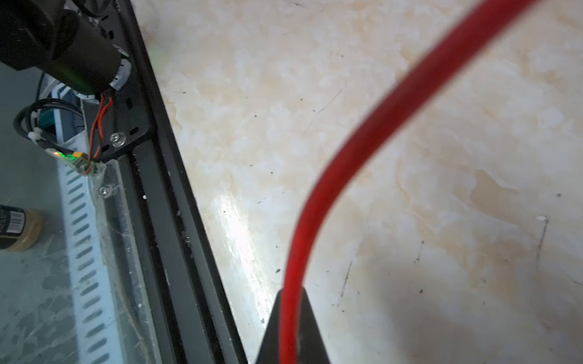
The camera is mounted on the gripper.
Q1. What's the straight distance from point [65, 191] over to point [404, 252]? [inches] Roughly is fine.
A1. 13 inches

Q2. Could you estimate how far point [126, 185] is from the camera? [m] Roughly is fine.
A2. 0.25 meters

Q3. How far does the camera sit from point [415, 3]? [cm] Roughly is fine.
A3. 24 centimeters

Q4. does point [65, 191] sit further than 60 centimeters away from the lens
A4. no

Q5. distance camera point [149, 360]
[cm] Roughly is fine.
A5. 20 centimeters

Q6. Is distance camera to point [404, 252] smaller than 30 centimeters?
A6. yes

